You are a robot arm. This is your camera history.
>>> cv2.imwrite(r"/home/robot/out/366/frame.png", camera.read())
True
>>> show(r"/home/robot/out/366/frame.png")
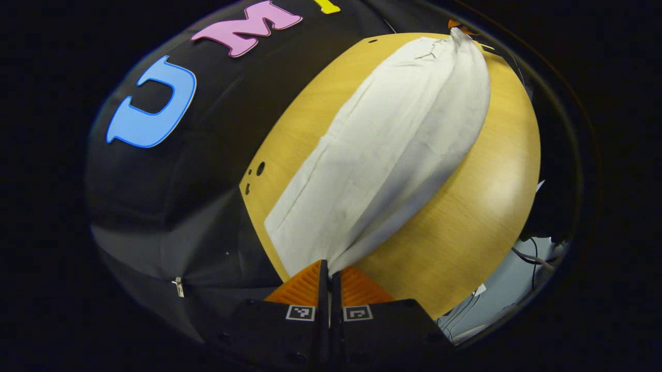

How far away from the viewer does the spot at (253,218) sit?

43.7 centimetres.

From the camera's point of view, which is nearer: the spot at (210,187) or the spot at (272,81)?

The spot at (272,81).

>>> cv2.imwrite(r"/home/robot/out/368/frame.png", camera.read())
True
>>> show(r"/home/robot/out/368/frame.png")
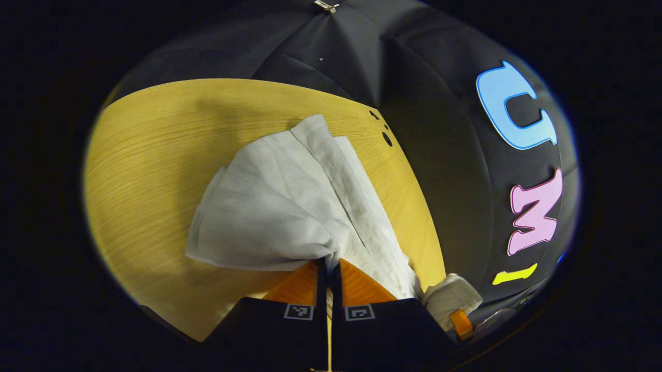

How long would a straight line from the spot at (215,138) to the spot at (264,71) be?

51.1 centimetres.

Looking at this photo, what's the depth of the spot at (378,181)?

30.6 centimetres.

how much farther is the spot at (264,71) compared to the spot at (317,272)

28.6 centimetres.

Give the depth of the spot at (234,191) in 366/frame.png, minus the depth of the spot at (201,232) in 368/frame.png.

52.2 centimetres.

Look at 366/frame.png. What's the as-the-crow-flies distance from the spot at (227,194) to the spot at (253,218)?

25.3 centimetres.

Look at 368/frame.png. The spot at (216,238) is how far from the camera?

8.8 centimetres.

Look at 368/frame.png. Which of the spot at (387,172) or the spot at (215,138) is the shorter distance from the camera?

The spot at (215,138).

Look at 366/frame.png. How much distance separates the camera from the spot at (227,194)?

58.2 centimetres.

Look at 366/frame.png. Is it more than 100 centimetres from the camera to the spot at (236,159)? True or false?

False.

